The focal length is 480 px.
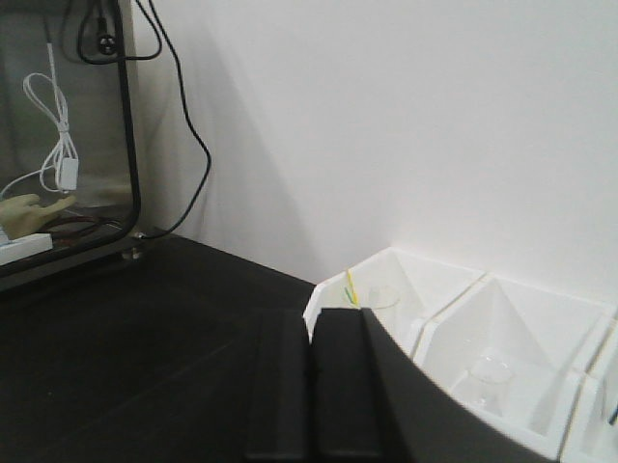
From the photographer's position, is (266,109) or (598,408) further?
(266,109)

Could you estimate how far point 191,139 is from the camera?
40.87 inches

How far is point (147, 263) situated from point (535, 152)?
76.7 centimetres

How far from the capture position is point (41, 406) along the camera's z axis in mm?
581

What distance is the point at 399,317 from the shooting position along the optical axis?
2.291ft

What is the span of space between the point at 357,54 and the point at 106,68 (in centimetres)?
48.2

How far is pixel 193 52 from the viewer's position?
3.173 feet

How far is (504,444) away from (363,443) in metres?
0.020

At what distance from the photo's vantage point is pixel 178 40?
0.986m

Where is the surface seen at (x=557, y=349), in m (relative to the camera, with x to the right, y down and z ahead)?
(0.322, 0.176, 0.630)

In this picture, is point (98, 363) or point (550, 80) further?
point (98, 363)

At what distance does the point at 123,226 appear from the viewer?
3.239ft

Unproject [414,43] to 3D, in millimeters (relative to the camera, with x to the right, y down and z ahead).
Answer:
(145, -241, 670)

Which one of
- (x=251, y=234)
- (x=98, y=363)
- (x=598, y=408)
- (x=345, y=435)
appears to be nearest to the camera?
(x=345, y=435)

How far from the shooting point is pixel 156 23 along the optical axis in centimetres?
99.2

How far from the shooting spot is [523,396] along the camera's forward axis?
60.0 cm

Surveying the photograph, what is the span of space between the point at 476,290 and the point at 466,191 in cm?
14.0

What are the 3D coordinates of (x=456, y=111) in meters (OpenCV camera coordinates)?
(0.199, -0.144, 0.655)

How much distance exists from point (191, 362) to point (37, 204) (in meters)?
0.451

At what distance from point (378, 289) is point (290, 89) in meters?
0.387

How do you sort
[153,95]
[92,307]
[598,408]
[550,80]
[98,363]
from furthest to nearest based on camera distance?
[153,95] → [92,307] → [98,363] → [550,80] → [598,408]

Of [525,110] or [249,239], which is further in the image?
[249,239]

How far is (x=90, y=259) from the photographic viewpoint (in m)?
0.937
